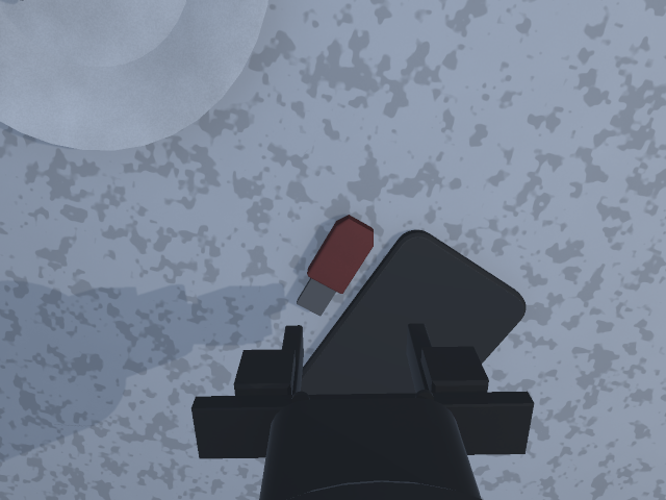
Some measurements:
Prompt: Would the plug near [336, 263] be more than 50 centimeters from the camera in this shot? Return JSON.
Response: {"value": false}

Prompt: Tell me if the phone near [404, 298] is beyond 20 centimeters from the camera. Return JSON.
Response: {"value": true}

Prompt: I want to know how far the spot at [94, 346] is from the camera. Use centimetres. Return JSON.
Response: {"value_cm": 27.5}

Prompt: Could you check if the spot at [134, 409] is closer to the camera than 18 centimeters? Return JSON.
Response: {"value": false}

